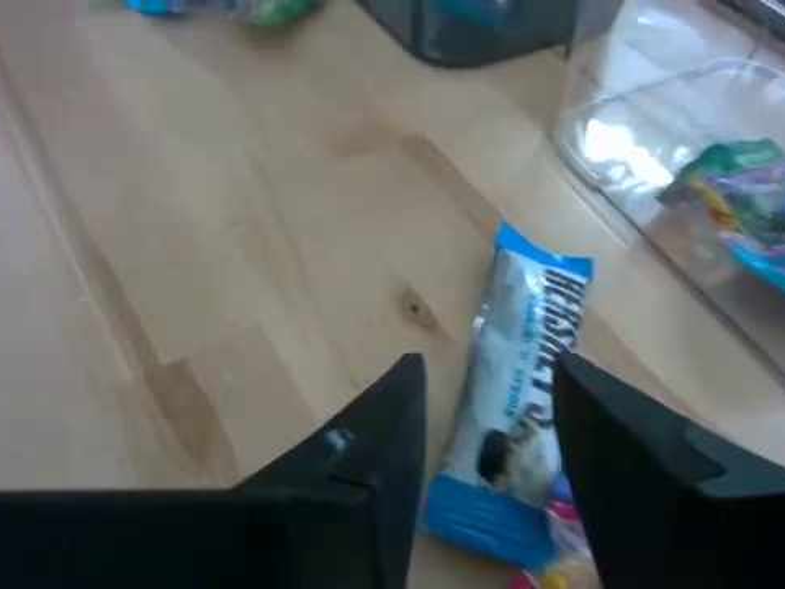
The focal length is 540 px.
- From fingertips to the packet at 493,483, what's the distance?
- 3 centimeters
